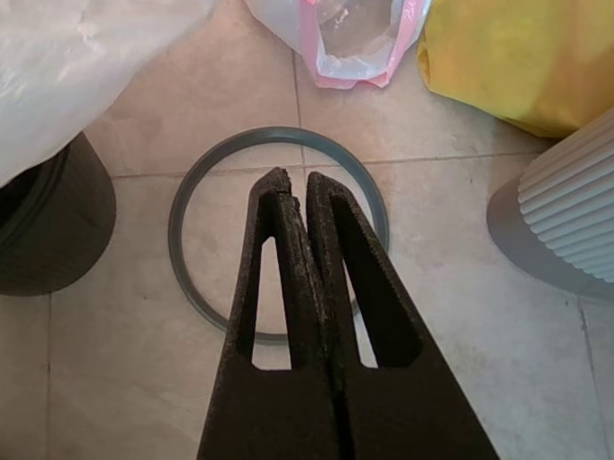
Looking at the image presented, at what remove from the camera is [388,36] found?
26.24 inches

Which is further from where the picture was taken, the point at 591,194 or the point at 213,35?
the point at 213,35

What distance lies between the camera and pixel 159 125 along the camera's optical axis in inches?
26.75

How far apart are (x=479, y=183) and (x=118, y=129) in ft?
1.445

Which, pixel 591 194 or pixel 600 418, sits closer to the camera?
pixel 591 194

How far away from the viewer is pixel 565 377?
698mm

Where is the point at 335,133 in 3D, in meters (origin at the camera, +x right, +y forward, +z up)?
(0.033, 0.701, 0.117)

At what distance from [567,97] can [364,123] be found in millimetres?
225

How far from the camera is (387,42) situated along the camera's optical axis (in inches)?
26.34

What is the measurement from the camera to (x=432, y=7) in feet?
2.183

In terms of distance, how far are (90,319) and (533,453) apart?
0.524 m

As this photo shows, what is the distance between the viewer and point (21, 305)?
627 mm

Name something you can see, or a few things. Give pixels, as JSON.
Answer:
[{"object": "grey hoop", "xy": [193, 193]}]

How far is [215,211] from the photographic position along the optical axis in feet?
2.199

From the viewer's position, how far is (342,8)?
2.135 ft

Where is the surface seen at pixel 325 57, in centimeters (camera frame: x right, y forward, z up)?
(2.0, 64.4, 19.4)

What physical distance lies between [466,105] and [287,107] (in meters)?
0.223
